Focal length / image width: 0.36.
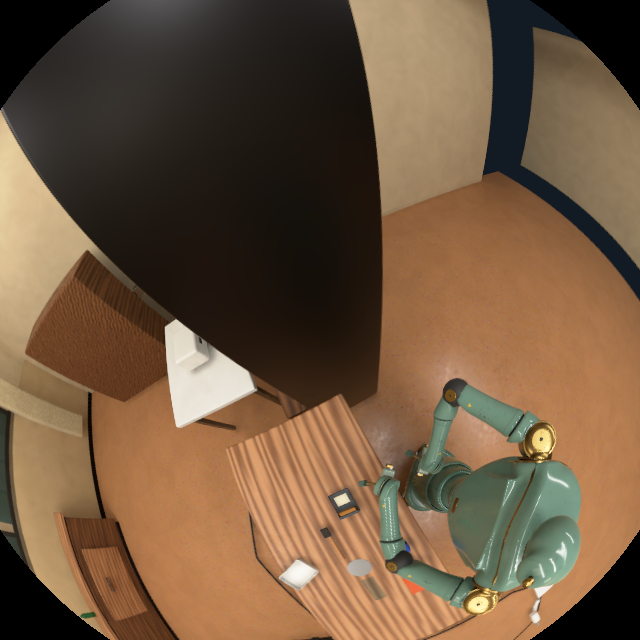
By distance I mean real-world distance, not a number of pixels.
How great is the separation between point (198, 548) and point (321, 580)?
1677 millimetres

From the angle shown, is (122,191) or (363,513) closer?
(122,191)

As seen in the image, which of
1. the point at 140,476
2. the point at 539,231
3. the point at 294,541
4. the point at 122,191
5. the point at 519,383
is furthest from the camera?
the point at 539,231

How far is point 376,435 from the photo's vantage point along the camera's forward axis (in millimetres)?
1585

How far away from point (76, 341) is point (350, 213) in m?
2.543

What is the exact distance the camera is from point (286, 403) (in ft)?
3.998

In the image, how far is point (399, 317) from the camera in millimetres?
2046

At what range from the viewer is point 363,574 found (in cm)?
56.3

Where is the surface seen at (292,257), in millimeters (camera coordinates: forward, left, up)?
(399, 49, 111)

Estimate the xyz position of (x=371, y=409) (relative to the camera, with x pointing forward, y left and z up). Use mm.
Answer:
(1699, -407, -707)

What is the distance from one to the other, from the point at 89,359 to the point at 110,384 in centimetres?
54.6

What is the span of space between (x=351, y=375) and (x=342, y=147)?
955 millimetres

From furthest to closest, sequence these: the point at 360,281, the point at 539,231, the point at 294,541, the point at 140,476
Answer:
the point at 539,231, the point at 140,476, the point at 294,541, the point at 360,281

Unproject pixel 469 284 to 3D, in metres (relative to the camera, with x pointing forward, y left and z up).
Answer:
(2.043, -1.563, 0.371)

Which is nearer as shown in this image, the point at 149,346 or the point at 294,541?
the point at 294,541

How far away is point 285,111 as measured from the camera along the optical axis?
20.3 centimetres

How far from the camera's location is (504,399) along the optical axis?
1429 mm

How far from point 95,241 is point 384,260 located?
2514mm

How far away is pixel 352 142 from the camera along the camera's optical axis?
0.272 metres

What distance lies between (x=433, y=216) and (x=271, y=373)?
3.037m

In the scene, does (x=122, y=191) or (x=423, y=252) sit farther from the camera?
(x=423, y=252)

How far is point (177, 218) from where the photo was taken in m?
0.249

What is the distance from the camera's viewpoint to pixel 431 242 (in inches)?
95.58
